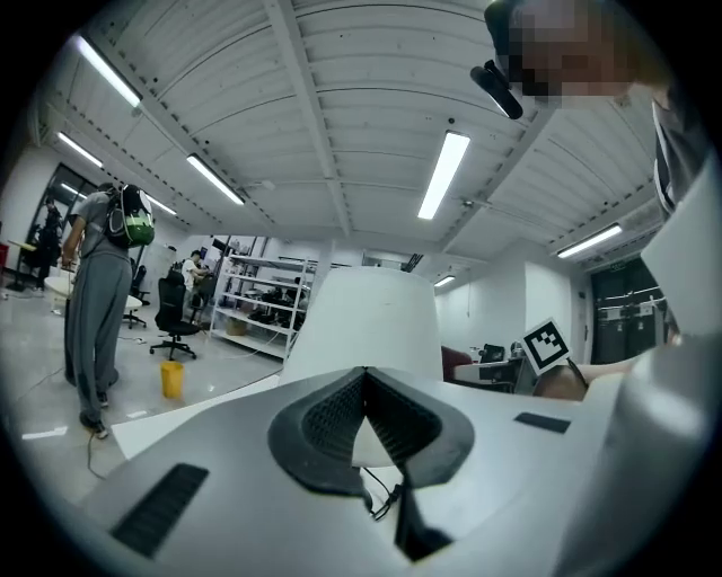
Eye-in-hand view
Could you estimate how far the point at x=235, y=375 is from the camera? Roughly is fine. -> 1.8 m
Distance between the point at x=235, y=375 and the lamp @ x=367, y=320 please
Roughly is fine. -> 2.6 m
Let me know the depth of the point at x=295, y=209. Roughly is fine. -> 3.0 m
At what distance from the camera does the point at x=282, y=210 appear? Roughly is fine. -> 3.1 m
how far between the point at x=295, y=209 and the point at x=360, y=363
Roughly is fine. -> 3.5 m
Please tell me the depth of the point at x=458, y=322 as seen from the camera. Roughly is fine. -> 4.1 m
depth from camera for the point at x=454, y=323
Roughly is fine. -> 4.3 m
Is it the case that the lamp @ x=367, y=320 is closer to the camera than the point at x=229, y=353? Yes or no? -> Yes
